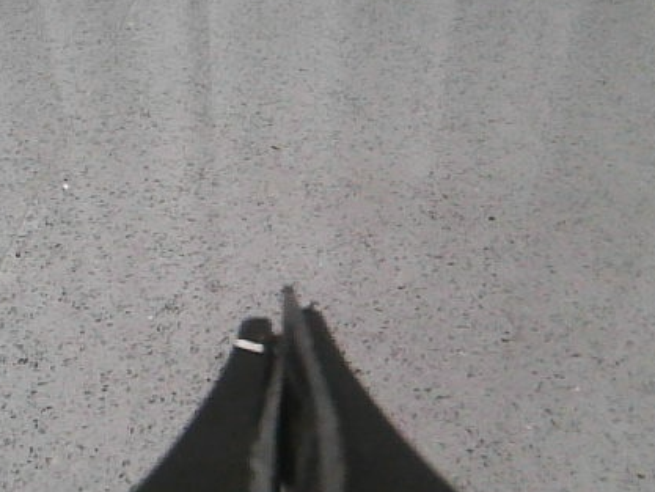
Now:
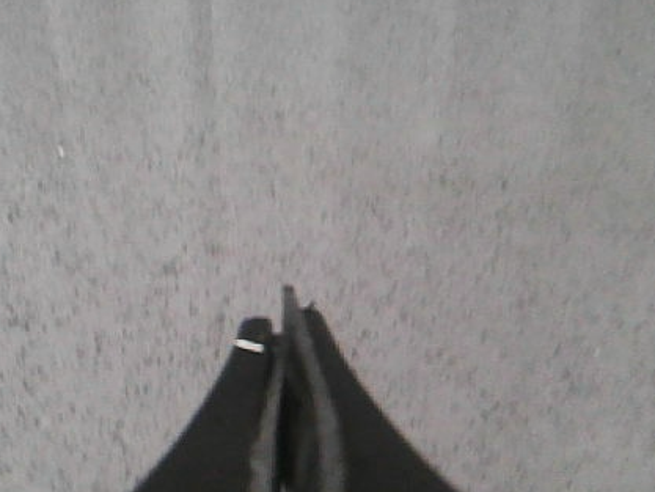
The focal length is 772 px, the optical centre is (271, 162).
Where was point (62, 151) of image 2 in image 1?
[66, 186]
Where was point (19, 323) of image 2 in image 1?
[29, 361]
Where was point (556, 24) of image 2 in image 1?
[544, 54]
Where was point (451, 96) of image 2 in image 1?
[442, 129]
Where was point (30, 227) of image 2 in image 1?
[38, 264]
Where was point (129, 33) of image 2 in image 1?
[130, 64]
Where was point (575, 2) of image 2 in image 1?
[563, 30]
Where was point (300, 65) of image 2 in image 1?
[296, 97]
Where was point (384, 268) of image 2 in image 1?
[376, 304]
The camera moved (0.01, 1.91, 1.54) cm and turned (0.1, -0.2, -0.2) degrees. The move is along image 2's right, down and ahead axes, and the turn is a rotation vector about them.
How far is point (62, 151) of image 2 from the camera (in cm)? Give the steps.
Same point in image 1: (66, 186)
Lens distortion: small
Without the rotation = (66, 186) rotated by (-0.1, 0.2, 0.2) degrees = (69, 187)
Disparity in y = 187 - 151 = 36 px
Pixels from centre = 187 - 162 = 25 px
Depth = (focal length · move down - pixels from centre · move ahead) / disparity = (772 · 1.91 - 25 · 1.54) / 36 = (1474.52 - 38.5) / 36 = 1436.02 / 36 = 39.9 cm
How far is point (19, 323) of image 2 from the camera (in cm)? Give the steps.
Same point in image 1: (29, 361)
Lens distortion: small
Without the rotation = (29, 361) rotated by (-0.1, 0.2, 0.2) degrees = (31, 361)
Disparity in y = 361 - 323 = 38 px
Pixels from centre = 361 - 162 = 199 px
Depth = (focal length · move down - pixels from centre · move ahead) / disparity = (772 · 1.91 - 199 · 1.54) / 38 = (1474.52 - 306.46) / 38 = 1168.06 / 38 = 30.7 cm
